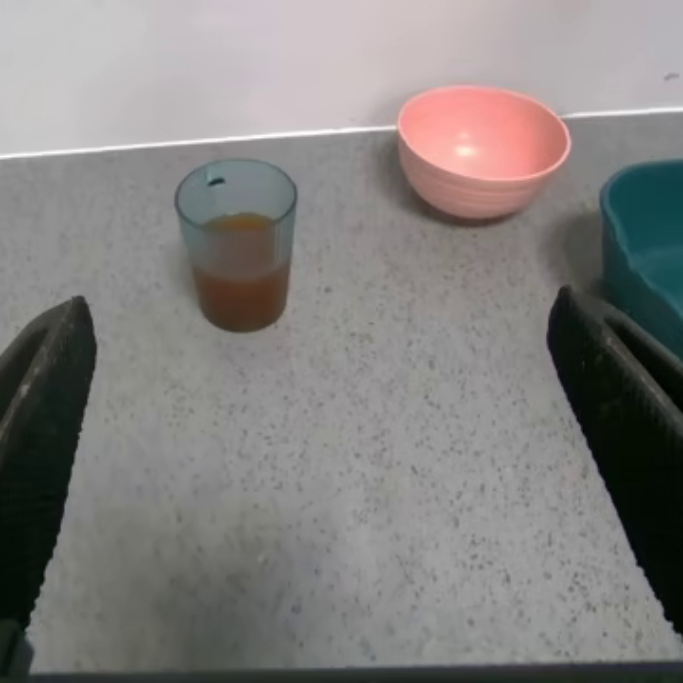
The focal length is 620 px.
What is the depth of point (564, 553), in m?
0.370
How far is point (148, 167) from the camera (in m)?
0.629
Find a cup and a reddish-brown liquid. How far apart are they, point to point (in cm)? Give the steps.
Cup: at (236, 196), depth ≈ 46.0 cm
Reddish-brown liquid: at (243, 281), depth ≈ 43.4 cm
Gap across the image ≈ 6.7 cm
Depth gap = 46.0 - 43.4 = 2.6 cm
Total distance = √(gap across the image² + depth gap²) = √(6.7² + 2.6²) = 7.2 cm
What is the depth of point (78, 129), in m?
0.636
